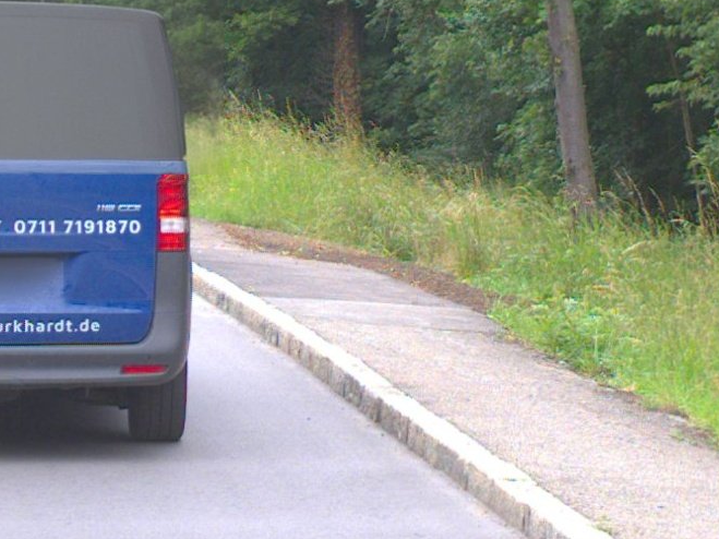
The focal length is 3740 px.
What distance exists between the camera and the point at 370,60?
6818 cm

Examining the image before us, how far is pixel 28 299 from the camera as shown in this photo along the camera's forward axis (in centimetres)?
1442

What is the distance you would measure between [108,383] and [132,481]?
2215 millimetres

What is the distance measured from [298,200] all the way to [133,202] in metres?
24.6

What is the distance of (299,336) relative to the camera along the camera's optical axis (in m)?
21.4

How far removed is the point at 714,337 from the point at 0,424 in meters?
6.25

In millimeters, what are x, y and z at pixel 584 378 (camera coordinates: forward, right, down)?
(18952, 1134, 544)

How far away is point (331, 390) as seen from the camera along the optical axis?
17.9 metres

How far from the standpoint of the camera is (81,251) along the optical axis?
14.5 meters

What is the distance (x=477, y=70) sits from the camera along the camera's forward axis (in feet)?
182

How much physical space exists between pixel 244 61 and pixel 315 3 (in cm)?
243

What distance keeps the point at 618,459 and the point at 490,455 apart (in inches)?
18.8

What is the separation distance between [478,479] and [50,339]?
5.96ft

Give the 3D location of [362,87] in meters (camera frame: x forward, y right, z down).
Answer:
(68.15, 0.06, -3.30)

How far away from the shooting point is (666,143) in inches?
1950

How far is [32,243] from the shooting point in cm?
1457

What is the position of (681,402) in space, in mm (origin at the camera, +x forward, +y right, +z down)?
(17384, 1488, 605)

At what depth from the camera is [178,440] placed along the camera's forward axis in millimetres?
14826
